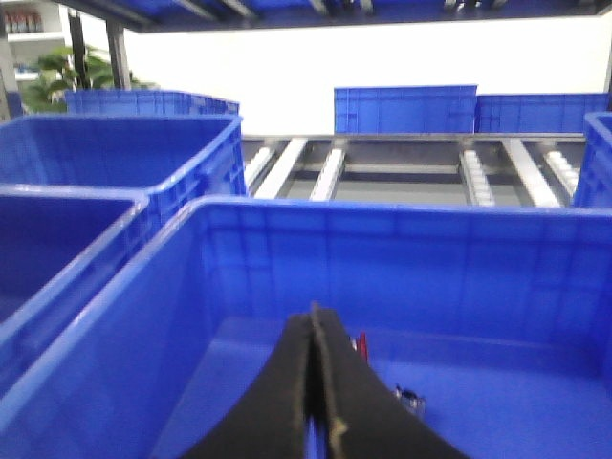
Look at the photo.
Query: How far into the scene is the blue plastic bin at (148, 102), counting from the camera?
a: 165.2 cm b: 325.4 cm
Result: a
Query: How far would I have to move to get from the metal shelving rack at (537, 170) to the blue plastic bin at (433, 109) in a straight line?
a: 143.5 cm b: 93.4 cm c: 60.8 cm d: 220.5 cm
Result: c
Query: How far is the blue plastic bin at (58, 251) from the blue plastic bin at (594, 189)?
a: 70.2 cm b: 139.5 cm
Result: a
